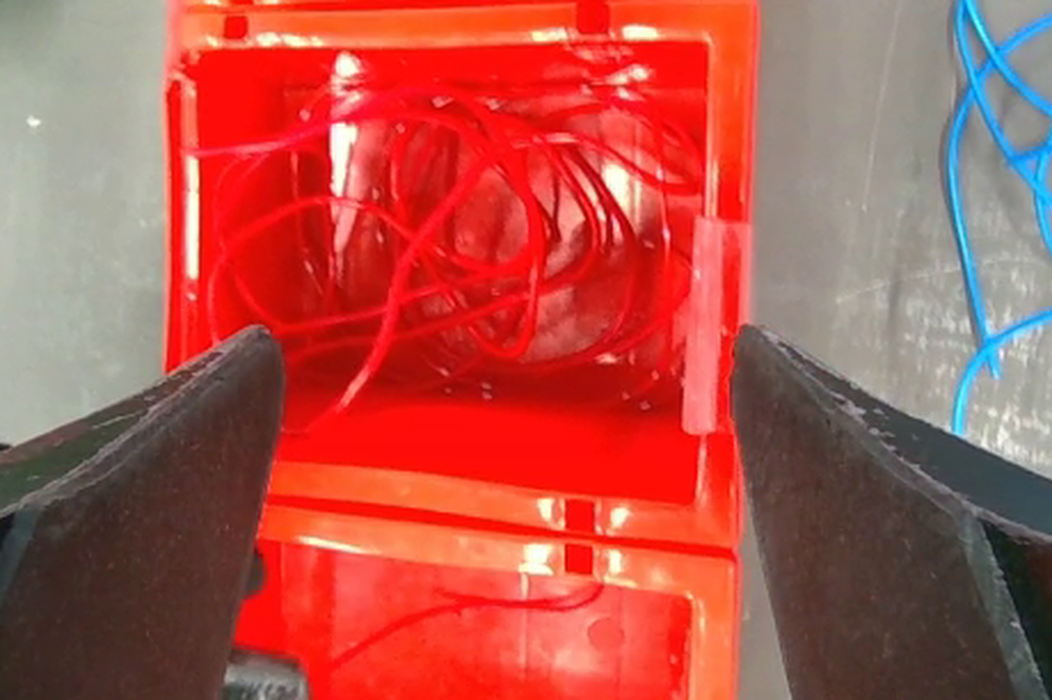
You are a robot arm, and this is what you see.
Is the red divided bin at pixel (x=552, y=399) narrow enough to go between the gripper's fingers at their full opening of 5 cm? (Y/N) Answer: N.
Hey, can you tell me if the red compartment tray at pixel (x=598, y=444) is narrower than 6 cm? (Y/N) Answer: N.
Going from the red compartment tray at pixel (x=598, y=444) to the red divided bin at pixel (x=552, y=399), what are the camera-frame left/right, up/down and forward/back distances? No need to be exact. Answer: Left 1 cm / up 0 cm / forward 4 cm.
